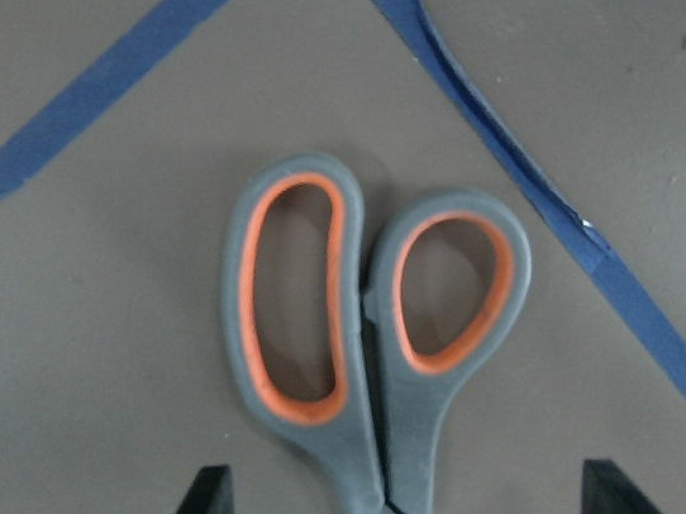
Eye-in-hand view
Say whether the handle at pixel [333, 427] is less than 0.01 metres from the pincer tips. True or false?
Answer:
false
